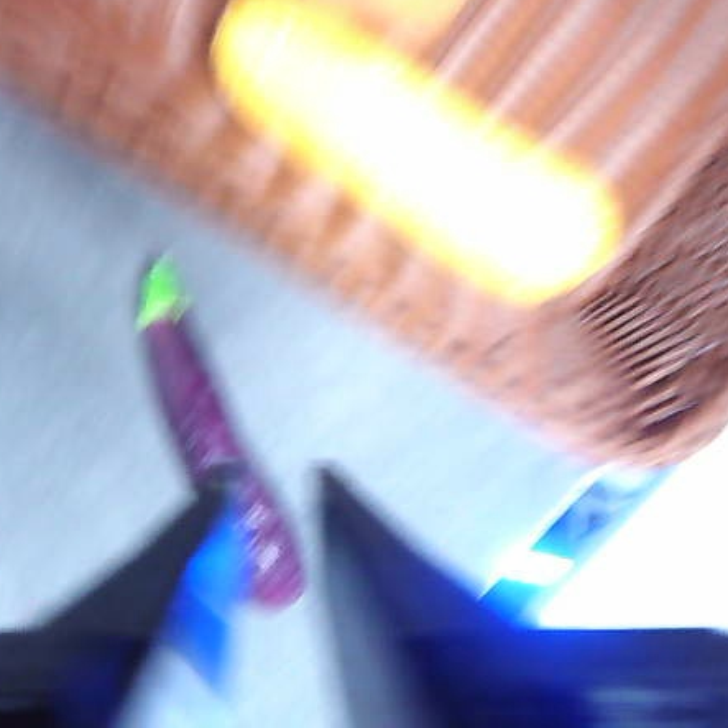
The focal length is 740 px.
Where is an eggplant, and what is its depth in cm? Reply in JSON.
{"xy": [193, 408], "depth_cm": 33.3}
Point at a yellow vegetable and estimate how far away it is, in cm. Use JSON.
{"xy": [503, 209], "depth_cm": 26.1}
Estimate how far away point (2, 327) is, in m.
0.366
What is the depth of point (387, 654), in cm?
7.6
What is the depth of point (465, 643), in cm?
7.0
